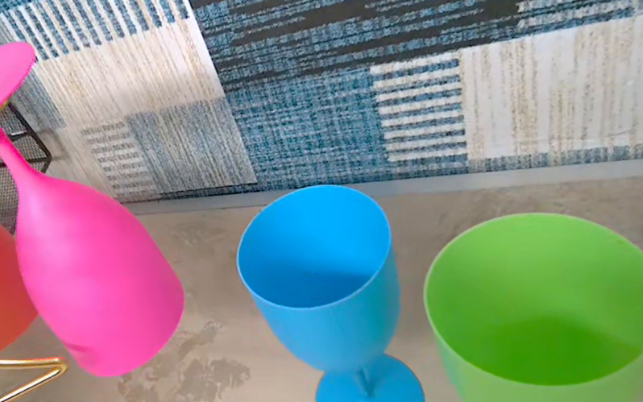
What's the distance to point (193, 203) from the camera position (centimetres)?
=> Point (193, 203) sits about 63 centimeters away.
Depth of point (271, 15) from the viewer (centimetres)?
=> The camera is 49 centimeters from point (271, 15).
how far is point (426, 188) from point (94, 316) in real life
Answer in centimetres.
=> Somewhere around 37 centimeters.
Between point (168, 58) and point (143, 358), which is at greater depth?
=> Point (168, 58) is the more distant one.
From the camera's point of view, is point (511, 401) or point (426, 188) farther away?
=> It would be point (426, 188).
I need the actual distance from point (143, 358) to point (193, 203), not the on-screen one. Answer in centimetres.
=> Roughly 34 centimeters in a straight line.
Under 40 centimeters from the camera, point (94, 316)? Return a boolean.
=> true
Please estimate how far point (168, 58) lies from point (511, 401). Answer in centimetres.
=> The distance is about 42 centimeters.
